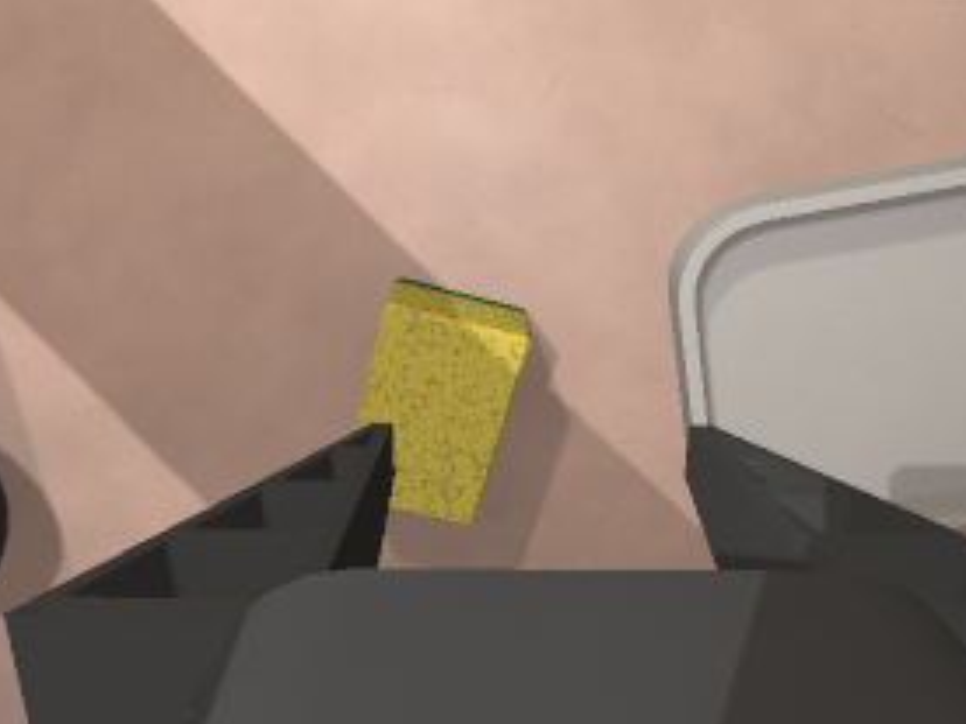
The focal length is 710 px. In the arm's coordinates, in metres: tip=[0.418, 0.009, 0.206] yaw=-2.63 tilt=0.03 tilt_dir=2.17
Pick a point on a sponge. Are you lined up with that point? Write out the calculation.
Sponge: pixel (442, 393)
Spot straight below the gripper: (513, 232)
Offset right in the image ~ -0.032 m
Offset up in the image ~ -0.063 m
Image right, in the arm's axes = (cos(yaw), sin(yaw)) = (cos(-2.63), sin(-2.63)) = (-0.872, -0.490)
Image up, in the arm's axes = (-sin(yaw), cos(yaw)) = (0.490, -0.872)
Move = offset right * image right + offset up * image up = -0.032 * (-0.872, -0.490) + (-0.063) * (0.490, -0.872) = (-0.003, 0.071) m
New position = tip + move = (0.418, 0.009) + (-0.003, 0.071) = (0.415, 0.080) m
Distance to move = sqrt((-0.003)**2 + 0.071**2) = 0.071 m
Lined up (within 0.02 m)? 0.071 >= 0.02, so no
